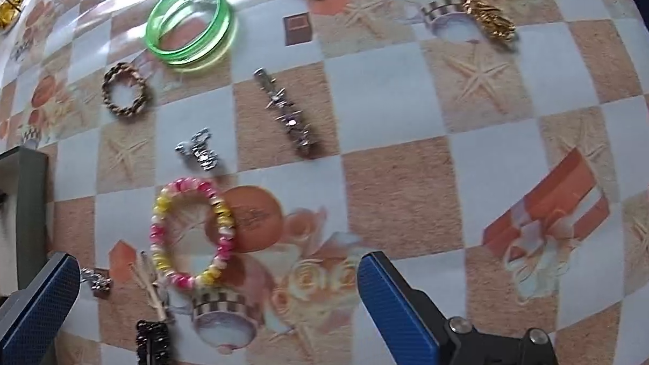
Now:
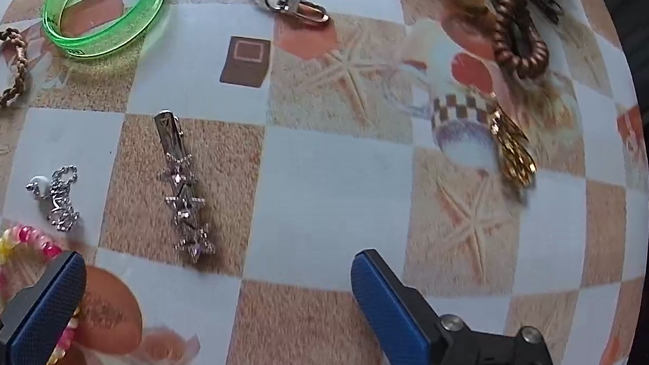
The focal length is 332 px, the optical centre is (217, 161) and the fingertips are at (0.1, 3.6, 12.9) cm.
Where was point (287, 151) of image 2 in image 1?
[342, 70]
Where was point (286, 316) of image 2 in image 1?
[378, 170]
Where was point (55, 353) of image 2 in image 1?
[219, 264]
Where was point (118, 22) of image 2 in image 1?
[207, 32]
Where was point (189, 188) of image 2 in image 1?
[290, 107]
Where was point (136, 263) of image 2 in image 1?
[268, 172]
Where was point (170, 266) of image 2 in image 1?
[291, 164]
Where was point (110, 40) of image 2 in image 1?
[205, 44]
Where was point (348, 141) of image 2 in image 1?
[376, 51]
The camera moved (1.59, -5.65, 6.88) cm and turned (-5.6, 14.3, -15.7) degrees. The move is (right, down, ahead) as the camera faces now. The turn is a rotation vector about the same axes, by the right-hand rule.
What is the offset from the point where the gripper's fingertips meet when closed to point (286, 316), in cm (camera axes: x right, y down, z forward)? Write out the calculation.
In image 1: (378, 170)
Lens distortion: significant, but it mostly cancels in the depth
With the camera's turn undone = (378, 170) rotated by (5.6, -14.3, 15.7) degrees = (282, 167)
Shift in y = 167 − 316 = -149 px
Pixels from centre = 167 − 161 = 6 px
Depth = (focal length × move down − pixels from centre × move ahead) / shift = (332 × (-5.65) − 6 × 6.88) / (-149) = (-1875.8 − 41.28) / (-149) = -1917.08 / (-149) = 12.9 cm
Right of the camera ≈ 3.0 cm
Down from the camera ≈ 6.6 cm
Offset = (right, down, depth) − fingertips = (3.0, 6.6, 12.9) − (0.1, 3.6, 12.9) = (2.9, 3.0, 0.0) cm
Between the fingers? no
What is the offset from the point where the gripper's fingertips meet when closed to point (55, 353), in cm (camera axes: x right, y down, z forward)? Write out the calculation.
In image 1: (219, 264)
Lens distortion: too large to triangulate
Estimated depth ≈ 12.6 cm
Right of the camera ≈ -7.8 cm
Down from the camera ≈ 9.2 cm
Offset = (right, down, depth) − fingertips = (-7.8, 9.2, 12.6) − (0.1, 3.6, 12.9) = (-7.9, 5.6, -0.3) cm
Between the fingers? no
